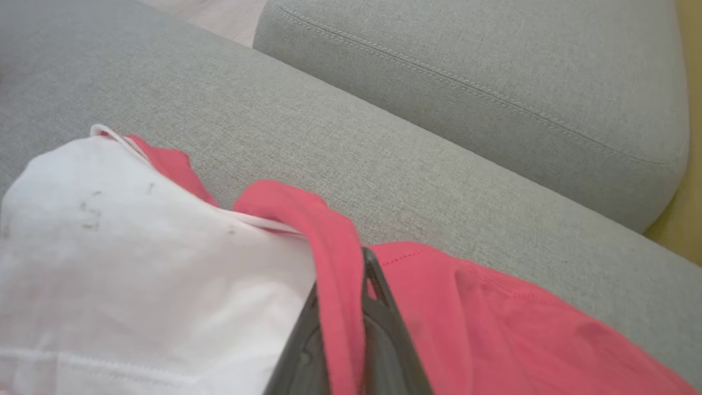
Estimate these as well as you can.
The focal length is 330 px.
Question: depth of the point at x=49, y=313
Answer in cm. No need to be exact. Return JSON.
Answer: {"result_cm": 10}

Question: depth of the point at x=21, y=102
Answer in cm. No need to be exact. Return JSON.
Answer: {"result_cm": 22}

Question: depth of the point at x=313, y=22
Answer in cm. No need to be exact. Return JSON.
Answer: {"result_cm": 41}

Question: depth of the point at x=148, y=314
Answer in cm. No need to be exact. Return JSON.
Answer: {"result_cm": 11}

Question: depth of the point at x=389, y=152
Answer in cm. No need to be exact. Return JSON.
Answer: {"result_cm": 24}

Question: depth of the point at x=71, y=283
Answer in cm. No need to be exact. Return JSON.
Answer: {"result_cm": 10}

